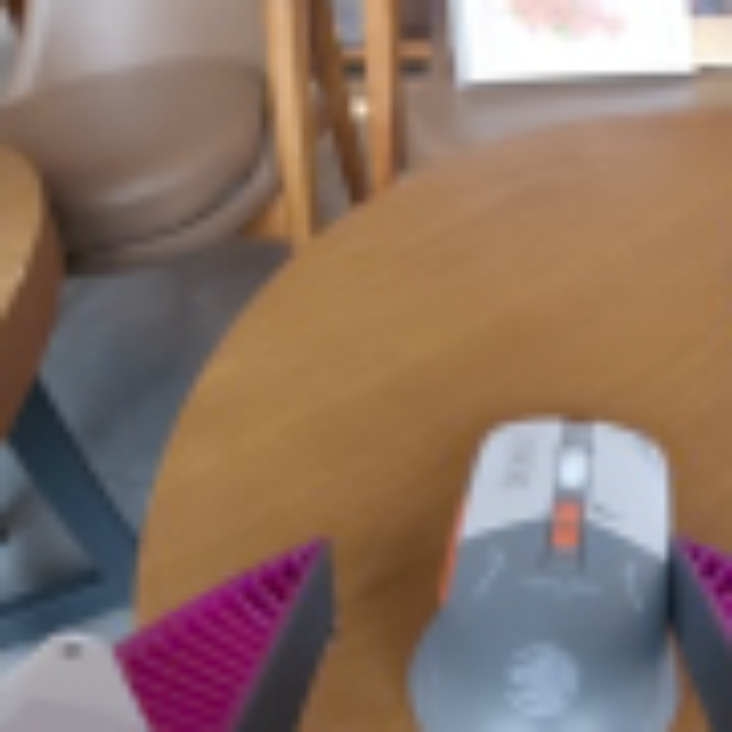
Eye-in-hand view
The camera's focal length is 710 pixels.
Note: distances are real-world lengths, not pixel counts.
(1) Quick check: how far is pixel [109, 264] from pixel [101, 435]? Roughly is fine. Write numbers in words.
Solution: forty-two centimetres
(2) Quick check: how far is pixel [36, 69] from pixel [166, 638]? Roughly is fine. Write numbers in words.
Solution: one hundred eleven centimetres
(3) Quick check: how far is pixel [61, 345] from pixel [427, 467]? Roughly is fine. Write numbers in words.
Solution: one hundred twelve centimetres
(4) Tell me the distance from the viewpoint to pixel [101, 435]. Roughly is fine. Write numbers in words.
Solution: one hundred four centimetres
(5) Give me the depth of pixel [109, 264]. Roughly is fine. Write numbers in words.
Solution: seventy-one centimetres
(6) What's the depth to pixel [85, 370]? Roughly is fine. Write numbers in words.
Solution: one hundred sixteen centimetres
